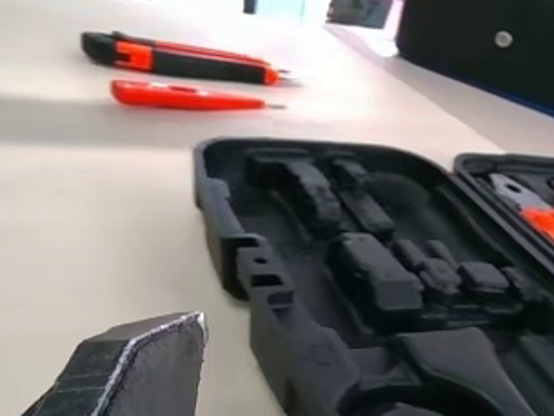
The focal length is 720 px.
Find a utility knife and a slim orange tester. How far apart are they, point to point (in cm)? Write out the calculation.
Utility knife: at (180, 55), depth: about 49.3 cm
Slim orange tester: at (191, 97), depth: about 45.1 cm
Offset in the image plane: about 4.6 cm
Depth offset = 49.3 - 45.1 = 4.2 cm
Distance = sqrt(offset in the image plane^2 + depth offset^2) = sqrt(4.6^2 + 4.2^2) = 6.2 cm
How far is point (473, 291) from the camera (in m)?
0.291
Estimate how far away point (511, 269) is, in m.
0.307
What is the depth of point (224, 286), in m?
0.284
